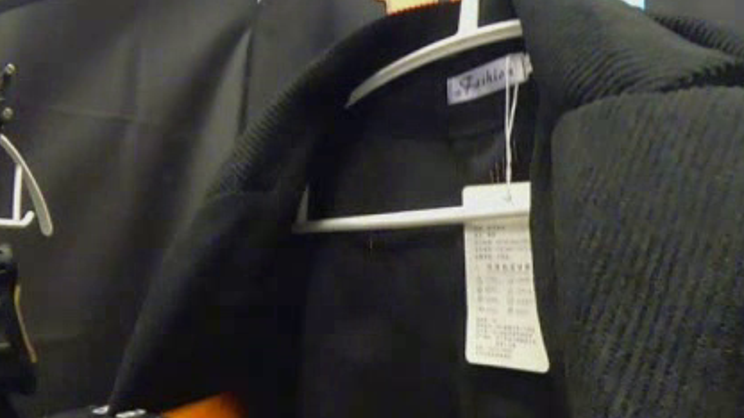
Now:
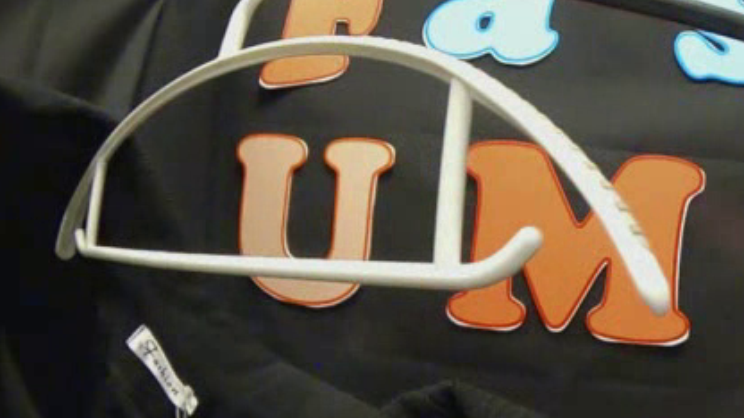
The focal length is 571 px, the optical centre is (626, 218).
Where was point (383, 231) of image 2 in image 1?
hidden
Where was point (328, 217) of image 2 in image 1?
hidden
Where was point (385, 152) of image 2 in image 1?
hidden
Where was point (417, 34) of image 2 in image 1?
hidden
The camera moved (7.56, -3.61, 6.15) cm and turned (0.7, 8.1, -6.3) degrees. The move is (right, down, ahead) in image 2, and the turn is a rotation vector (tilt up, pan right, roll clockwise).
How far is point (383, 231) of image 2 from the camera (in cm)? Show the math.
Same point in image 1: hidden, so can't triangulate
Estimated depth ≈ 86.7 cm
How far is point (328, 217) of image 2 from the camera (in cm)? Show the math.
Same point in image 1: hidden, so can't triangulate
Estimated depth ≈ 87.3 cm
